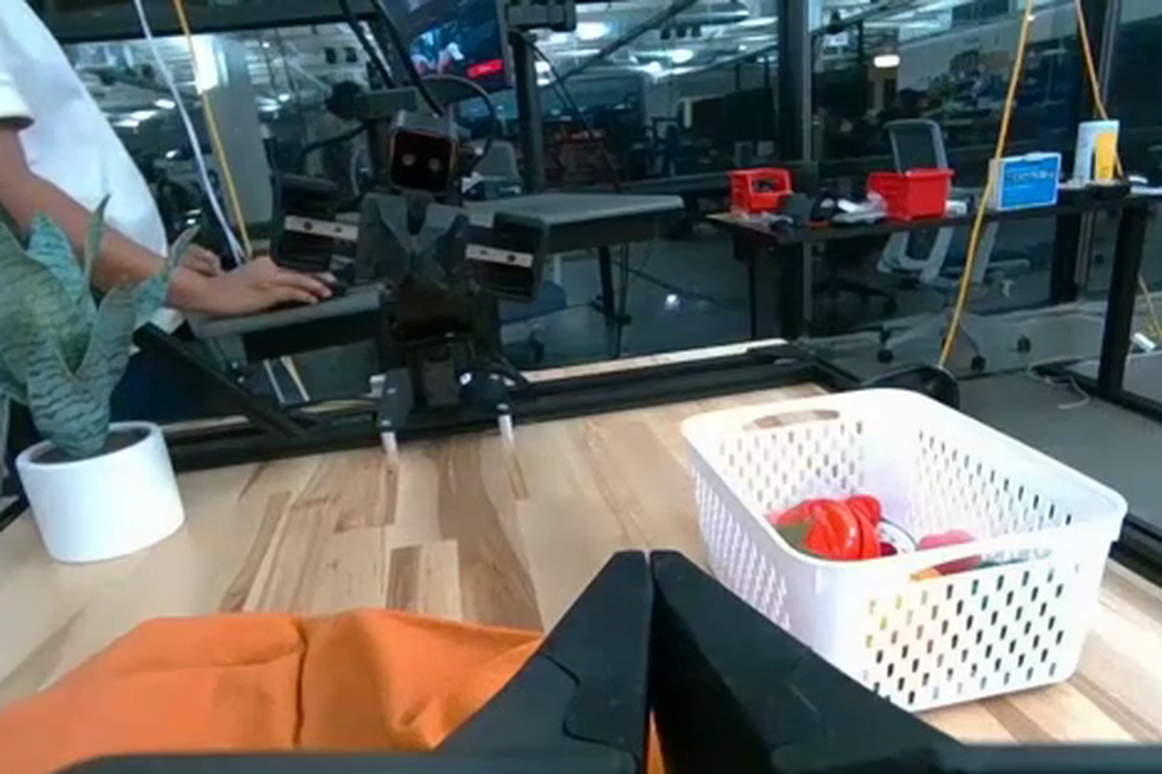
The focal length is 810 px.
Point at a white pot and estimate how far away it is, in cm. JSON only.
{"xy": [105, 498], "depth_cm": 55.0}
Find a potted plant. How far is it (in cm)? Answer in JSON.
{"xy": [50, 347], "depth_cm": 51.6}
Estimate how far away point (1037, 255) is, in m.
4.16
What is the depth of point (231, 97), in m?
3.07
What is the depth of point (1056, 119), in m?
3.64
